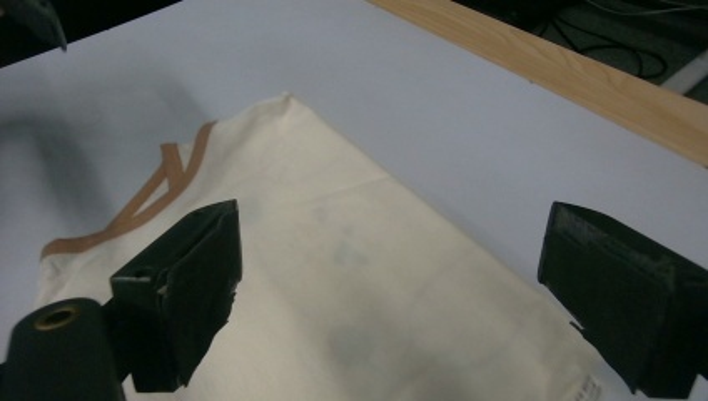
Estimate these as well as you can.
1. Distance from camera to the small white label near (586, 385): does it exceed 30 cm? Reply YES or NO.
NO
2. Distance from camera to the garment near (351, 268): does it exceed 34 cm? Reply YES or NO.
NO
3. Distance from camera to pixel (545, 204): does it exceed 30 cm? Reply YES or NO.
NO
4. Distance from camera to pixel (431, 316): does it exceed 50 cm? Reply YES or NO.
NO
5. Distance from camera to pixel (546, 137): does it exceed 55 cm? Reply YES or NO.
NO
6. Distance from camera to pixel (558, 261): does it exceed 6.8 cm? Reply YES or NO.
YES
